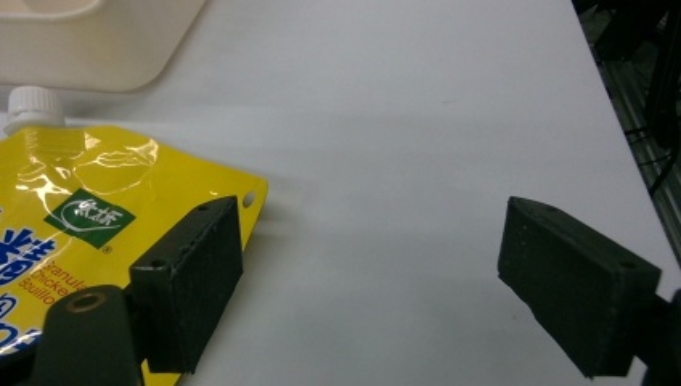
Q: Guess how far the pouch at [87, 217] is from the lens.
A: That's 14.4 cm.
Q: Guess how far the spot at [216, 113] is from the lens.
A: That's 17.9 cm.
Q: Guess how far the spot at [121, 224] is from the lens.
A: That's 14.3 cm.
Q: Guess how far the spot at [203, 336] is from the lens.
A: That's 7.1 cm.
